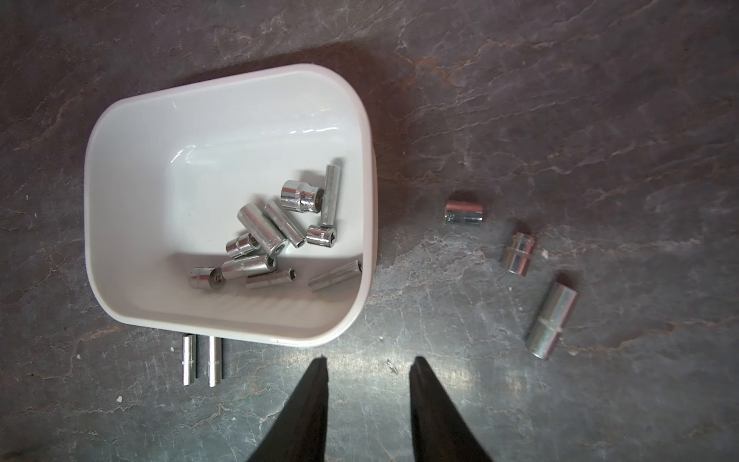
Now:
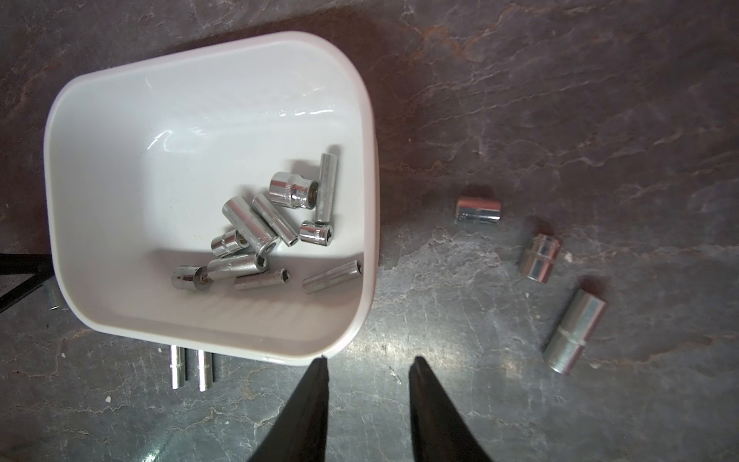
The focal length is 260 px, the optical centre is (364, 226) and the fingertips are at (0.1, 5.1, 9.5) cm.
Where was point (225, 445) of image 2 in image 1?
[231, 441]
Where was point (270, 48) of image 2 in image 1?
[285, 77]
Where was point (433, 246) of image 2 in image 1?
[425, 246]
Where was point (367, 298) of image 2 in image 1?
[365, 285]
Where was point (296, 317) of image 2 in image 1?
[302, 310]
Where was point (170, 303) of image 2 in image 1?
[187, 300]
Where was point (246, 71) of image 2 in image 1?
[264, 95]
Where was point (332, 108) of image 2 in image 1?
[336, 126]
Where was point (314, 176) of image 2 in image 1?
[320, 184]
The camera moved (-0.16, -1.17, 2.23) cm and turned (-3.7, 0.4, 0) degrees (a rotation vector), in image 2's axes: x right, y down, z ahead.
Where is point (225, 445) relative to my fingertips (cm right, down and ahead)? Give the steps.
Same point in image 1: (231, 441)
Lens distortion: small
Without the rotation = (231, 441) rotated by (3.7, -0.4, 0) degrees = (235, 415)
Shift in y = 415 - 445 = -30 px
Pixels from centre = 415 - 226 = 189 px
Depth = (focal length * move down - pixels from centre * move ahead) / shift = (260 * (-1.17) - 189 * 2.23) / (-30) = (-304.2 - 421.47) / (-30) = -725.67 / (-30) = 24.2 cm
Right of the camera ~ -13.0 cm
Down from the camera ~ 19.1 cm
Offset = (right, down, depth) - fingertips = (-13.0, 19.1, 24.2) - (0.1, 5.1, 9.5) = (-13.1, 14.0, 14.7) cm
Would closing now pinch that exact spot? no
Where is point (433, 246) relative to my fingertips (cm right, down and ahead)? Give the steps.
Same point in image 1: (425, 246)
Lens distortion: small
Without the rotation = (425, 246) rotated by (3.7, -0.4, 0) degrees = (423, 229)
Shift in y = 229 - 246 = -17 px
Pixels from centre = 229 - 226 = 3 px
Depth = (focal length * move down - pixels from centre * move ahead) / shift = (260 * (-1.17) - 3 * 2.23) / (-17) = (-304.2 - 6.69) / (-17) = -310.89 / (-17) = 18.3 cm
Right of the camera = (x - centre x) * depth / focal length = (433 - 364) * 18.3 / 260 = 4.9 cm
Down from the camera = (y - centre y) * depth / focal length = (246 - 226) * 18.3 / 260 = 1.4 cm
Offset = (right, down, depth) - fingertips = (4.9, 1.4, 18.3) - (0.1, 5.1, 9.5) = (4.8, -3.7, 8.8) cm
Would closing now pinch that exact spot? no
